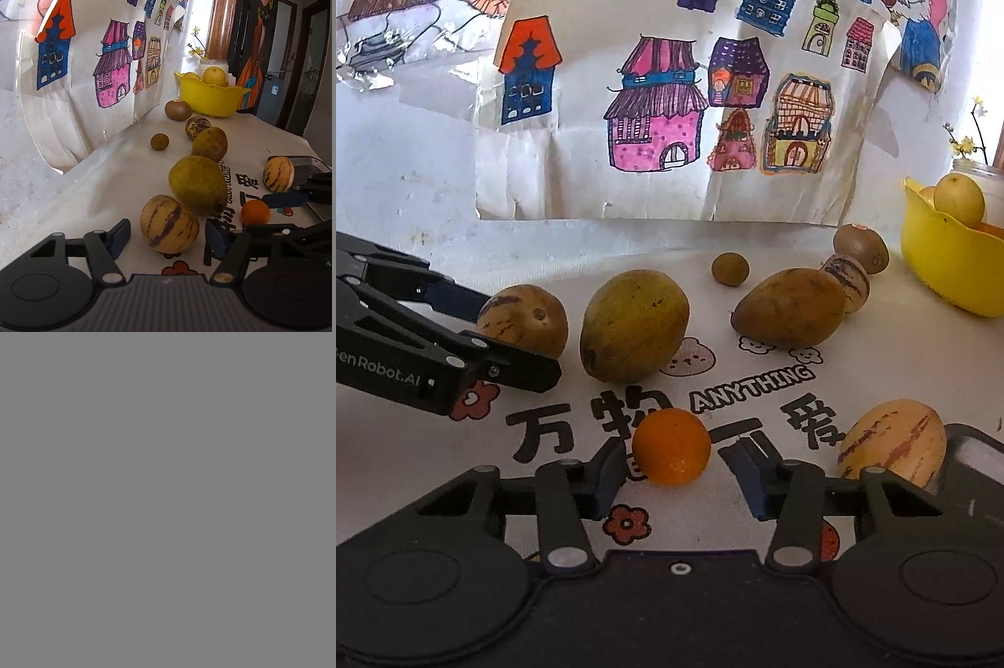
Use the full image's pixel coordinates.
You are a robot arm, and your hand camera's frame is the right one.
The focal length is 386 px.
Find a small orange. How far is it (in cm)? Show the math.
Pixel: (672, 448)
Edges: (665, 408), (678, 487)
Span in pixels = √((678 - 665)² + (487 - 408)²) = 80 px
Real span ≈ 3.4 cm
Depth = focal length × real span / span in pixels = 386 × 3.4 / 80 = 16.4 cm
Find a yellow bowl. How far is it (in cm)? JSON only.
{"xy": [970, 278], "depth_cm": 30.5}
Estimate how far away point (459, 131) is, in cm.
20.4
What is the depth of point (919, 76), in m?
0.30
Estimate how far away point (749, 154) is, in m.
0.30
